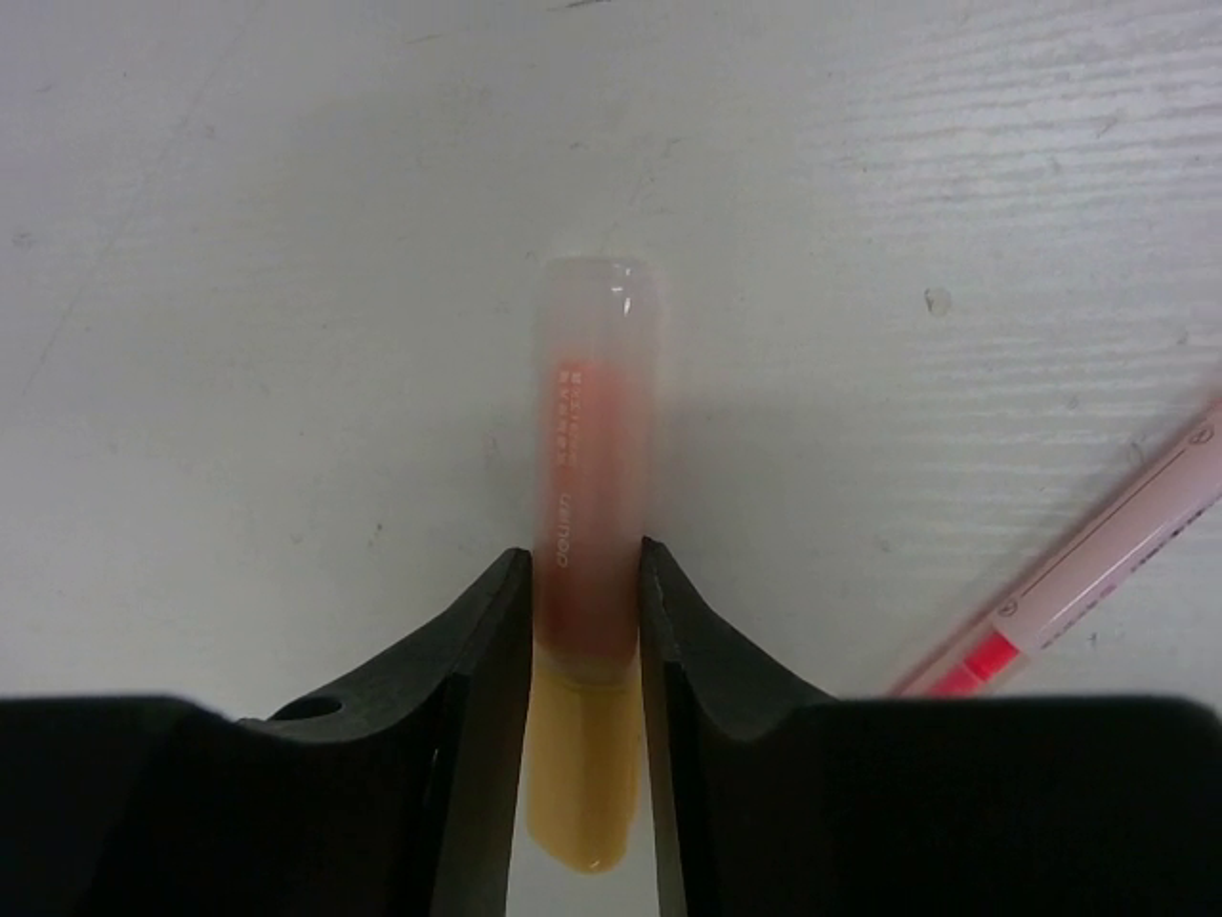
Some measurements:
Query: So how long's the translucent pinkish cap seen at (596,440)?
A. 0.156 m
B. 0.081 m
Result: B
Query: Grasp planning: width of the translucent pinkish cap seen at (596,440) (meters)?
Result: 0.023 m.
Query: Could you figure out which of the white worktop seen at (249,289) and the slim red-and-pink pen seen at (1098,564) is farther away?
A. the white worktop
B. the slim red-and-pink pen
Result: A
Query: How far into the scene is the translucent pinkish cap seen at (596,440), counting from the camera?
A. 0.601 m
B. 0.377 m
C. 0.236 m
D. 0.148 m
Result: D
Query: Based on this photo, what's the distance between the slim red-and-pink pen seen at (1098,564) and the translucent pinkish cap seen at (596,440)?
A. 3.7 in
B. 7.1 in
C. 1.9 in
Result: A
